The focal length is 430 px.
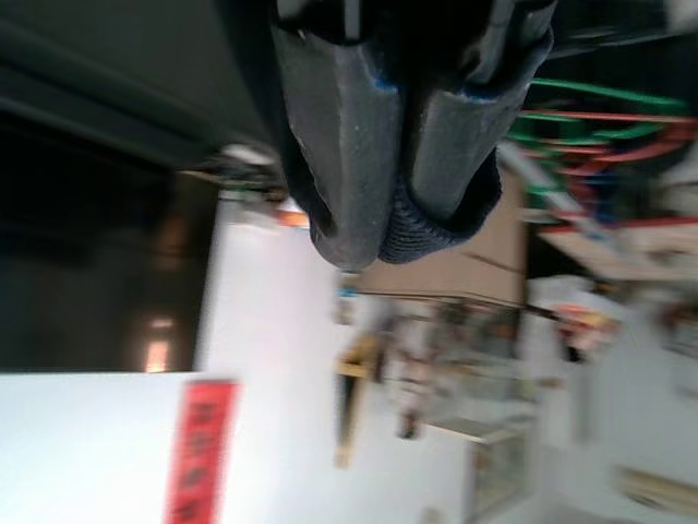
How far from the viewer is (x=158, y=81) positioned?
901 mm
